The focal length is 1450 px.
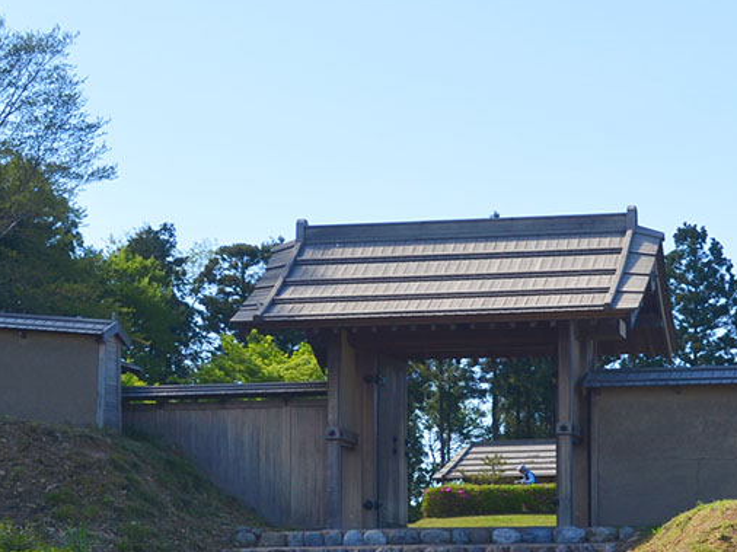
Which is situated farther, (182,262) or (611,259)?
(182,262)

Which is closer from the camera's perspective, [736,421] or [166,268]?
[736,421]

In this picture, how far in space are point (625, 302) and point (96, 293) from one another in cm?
2664

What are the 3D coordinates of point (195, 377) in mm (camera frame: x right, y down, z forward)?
(-5657, 3369, 48160)

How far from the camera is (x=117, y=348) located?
22.5 meters

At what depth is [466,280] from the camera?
20.7m

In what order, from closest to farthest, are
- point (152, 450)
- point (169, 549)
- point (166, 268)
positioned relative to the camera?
1. point (169, 549)
2. point (152, 450)
3. point (166, 268)

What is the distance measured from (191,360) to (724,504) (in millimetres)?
43593

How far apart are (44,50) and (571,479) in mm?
29352

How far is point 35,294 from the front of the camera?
140 ft

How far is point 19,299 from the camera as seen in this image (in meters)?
42.9

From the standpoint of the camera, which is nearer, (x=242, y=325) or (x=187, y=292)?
(x=242, y=325)

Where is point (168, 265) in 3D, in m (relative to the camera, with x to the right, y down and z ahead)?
(-8.15, -0.39, 60.19)

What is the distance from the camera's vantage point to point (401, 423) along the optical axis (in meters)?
22.9

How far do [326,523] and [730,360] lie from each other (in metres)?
33.9

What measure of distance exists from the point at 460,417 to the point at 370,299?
3812 centimetres

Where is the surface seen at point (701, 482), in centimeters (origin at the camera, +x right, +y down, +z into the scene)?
(469, 291, 2006)

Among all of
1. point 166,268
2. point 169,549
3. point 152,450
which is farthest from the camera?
point 166,268

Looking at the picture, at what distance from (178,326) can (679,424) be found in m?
39.5

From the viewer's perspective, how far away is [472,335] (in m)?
21.6

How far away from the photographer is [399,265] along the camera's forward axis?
2128 centimetres

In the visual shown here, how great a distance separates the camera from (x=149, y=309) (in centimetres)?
4725

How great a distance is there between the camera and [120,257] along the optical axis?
49.9 metres
